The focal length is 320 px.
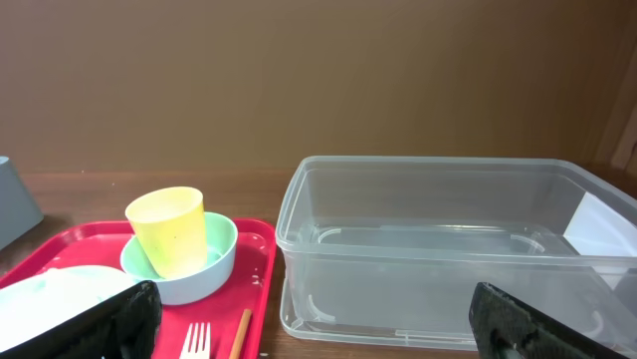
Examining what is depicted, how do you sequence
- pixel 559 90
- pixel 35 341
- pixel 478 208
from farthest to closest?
pixel 559 90, pixel 478 208, pixel 35 341

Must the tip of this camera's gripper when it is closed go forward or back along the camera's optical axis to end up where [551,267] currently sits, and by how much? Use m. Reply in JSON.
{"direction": "forward", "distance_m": 0.130}

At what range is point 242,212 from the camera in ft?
1.606

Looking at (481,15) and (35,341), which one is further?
(481,15)

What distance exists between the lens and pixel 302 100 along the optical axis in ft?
1.886

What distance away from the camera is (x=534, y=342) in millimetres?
68

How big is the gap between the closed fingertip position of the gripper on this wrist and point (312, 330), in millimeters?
224

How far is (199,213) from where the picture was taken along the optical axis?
336 millimetres

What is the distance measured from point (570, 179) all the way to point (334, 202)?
0.270 meters

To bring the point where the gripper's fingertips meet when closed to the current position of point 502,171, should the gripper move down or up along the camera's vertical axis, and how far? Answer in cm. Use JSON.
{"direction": "up", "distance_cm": 4.4}

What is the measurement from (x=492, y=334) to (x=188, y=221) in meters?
0.296

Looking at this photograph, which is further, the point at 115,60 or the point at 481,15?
the point at 115,60

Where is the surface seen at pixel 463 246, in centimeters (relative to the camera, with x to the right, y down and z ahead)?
(18.0, 8.3, 39.2)

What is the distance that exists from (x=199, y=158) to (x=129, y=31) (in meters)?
0.241

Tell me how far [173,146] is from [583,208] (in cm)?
63.1

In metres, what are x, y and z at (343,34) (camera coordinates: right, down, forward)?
(0.046, -0.234, 0.525)

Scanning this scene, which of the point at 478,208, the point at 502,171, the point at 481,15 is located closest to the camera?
the point at 502,171

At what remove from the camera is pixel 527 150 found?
603mm

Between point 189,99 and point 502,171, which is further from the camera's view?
point 189,99

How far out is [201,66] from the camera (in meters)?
0.553

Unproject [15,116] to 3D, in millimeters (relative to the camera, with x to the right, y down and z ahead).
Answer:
(-563, -117, 600)

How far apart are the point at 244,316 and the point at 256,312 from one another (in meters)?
0.013

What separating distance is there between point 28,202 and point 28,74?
0.258m

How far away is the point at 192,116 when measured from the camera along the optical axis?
59.3 cm

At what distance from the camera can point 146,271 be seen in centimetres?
33.1

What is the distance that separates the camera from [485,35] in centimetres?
51.7

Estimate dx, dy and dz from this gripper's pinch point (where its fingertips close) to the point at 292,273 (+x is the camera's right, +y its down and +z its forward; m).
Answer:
(-0.019, 0.044, 0.172)
